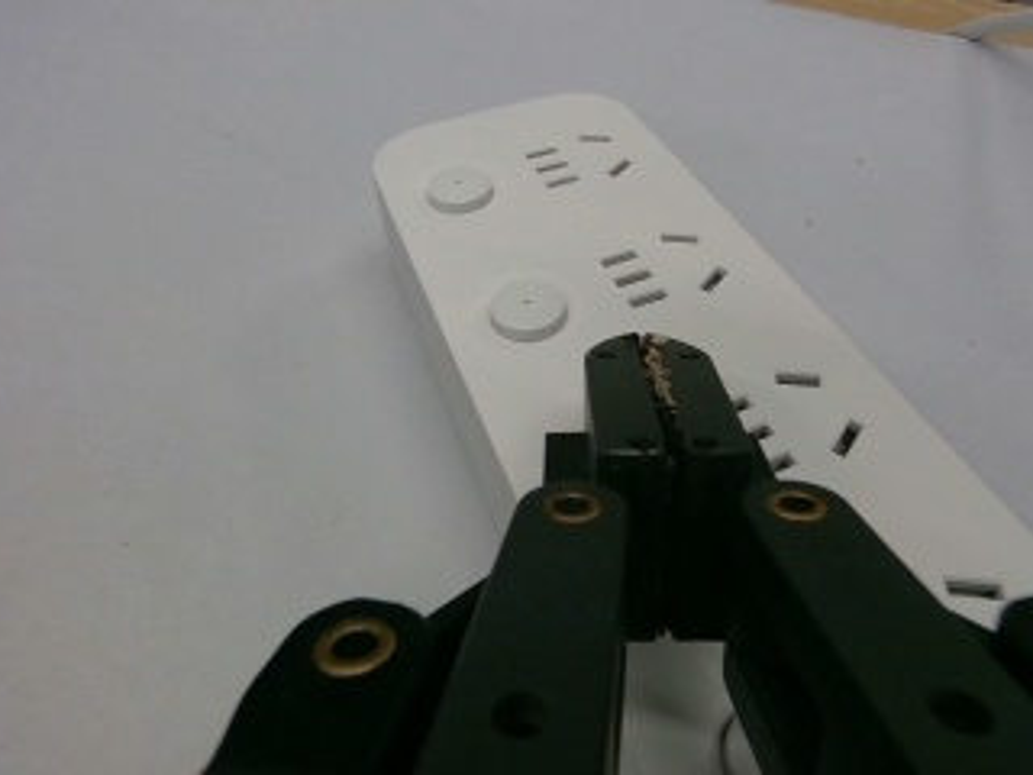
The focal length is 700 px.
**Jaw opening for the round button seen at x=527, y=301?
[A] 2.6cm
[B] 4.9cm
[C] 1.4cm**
[C]

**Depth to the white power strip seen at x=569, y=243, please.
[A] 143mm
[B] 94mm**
[A]

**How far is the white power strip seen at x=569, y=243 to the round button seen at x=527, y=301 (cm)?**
2.0cm

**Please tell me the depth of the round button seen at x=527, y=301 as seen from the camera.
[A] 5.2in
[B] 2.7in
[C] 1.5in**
[A]

